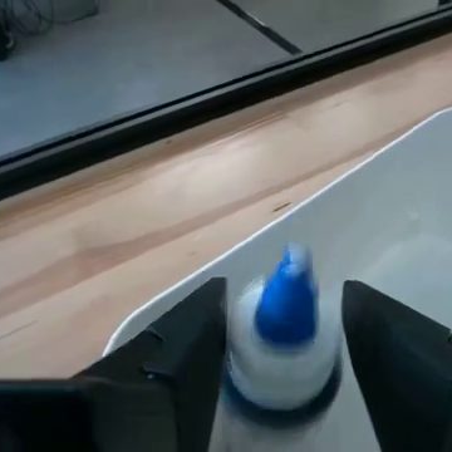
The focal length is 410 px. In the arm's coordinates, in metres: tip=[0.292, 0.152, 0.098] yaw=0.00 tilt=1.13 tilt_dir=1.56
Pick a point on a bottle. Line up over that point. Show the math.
Bottle: at (284, 332)
Spot straight below the gripper: (276, 427)
Error right in the picture ~ -0.004 m
Error up in the picture ~ -0.016 m, ignoring height (the point only appears above the landing spot because of the viewpoint)
Picture right, in the arm's axes = (cos(yaw), sin(yaw)) = (cos(0.00), sin(0.00)) = (1.000, 0.000)
Picture up, in the arm's axes = (-sin(yaw), cos(yaw)) = (0.000, 1.000)
Move = error right * picture right + error up * picture up = -0.004 * (1.000, 0.000) + (-0.016) * (0.000, 1.000) = (-0.004, -0.016) m
Goal = tip + move = (0.292, 0.152) + (-0.004, -0.016) = (0.288, 0.136) m
Distance to move = sqrt((-0.004)**2 + (-0.016)**2) = 0.016 m
Lined up already (within 0.02 m)? 0.016 < 0.02, so yes
